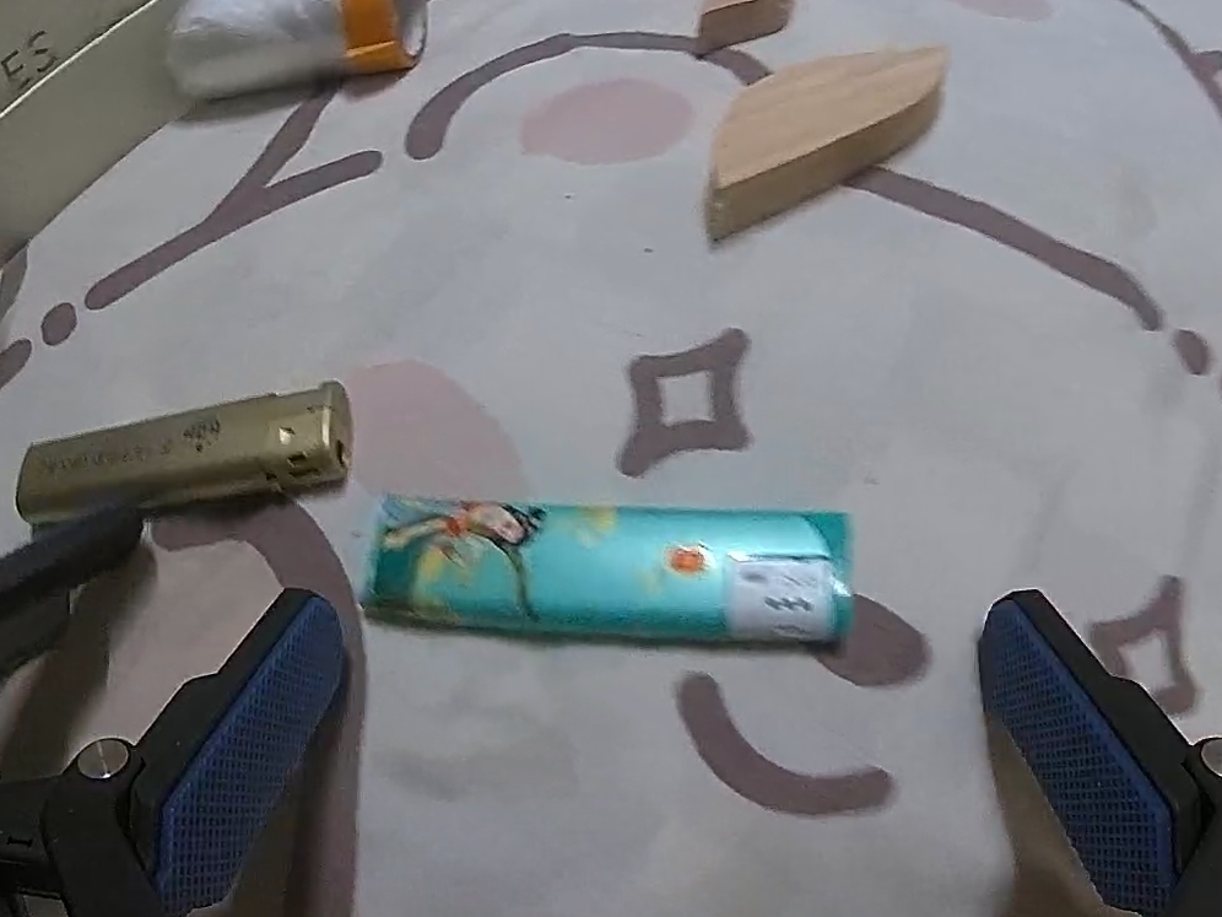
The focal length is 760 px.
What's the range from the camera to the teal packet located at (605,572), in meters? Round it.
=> 0.11 meters
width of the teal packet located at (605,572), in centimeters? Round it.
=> 2 centimeters
